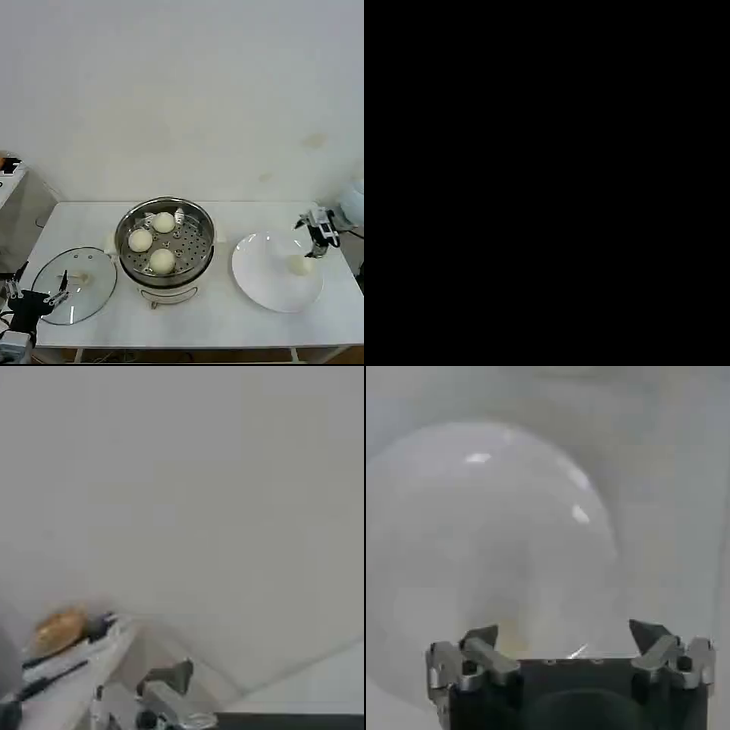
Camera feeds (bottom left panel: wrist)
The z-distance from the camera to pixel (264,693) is seventy-three centimetres.
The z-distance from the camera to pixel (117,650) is sixty-seven centimetres.
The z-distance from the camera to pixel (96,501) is seventy-three centimetres.
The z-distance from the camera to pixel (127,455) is seventy centimetres.
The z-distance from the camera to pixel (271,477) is sixty-six centimetres.
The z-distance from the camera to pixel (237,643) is seventy-five centimetres.
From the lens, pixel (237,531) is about seventy centimetres away.
